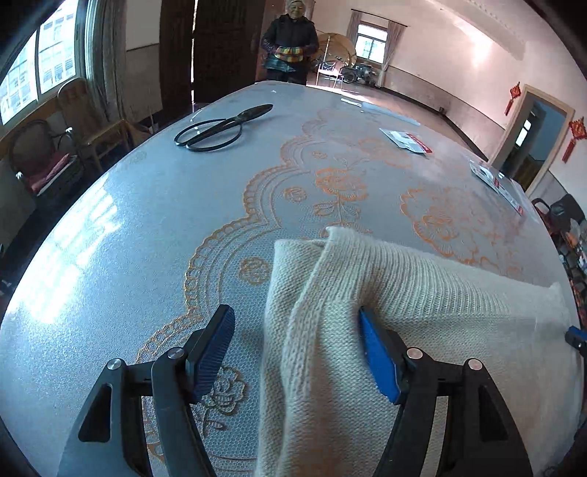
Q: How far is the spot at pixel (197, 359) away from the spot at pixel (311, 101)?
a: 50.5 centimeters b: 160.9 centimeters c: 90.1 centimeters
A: a: 50.5 centimeters
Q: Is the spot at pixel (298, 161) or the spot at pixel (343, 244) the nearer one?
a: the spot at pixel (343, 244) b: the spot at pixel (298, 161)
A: a: the spot at pixel (343, 244)
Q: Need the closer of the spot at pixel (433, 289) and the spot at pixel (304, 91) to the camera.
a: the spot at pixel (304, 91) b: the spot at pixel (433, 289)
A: b: the spot at pixel (433, 289)
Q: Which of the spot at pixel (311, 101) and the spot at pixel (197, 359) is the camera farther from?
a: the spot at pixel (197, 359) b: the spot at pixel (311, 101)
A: b: the spot at pixel (311, 101)
